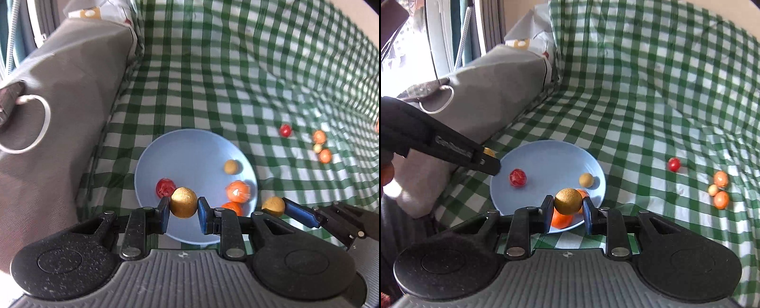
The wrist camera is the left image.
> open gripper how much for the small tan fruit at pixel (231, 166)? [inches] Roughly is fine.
I'd say 1 inch.
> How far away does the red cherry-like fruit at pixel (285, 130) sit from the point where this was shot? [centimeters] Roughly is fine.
38 centimeters or so.
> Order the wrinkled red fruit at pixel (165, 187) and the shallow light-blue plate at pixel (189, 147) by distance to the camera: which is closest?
Should be the wrinkled red fruit.
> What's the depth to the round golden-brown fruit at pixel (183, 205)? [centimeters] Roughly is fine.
The depth is 13 centimeters.
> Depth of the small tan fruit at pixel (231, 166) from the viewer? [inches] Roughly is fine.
I'd estimate 12 inches.
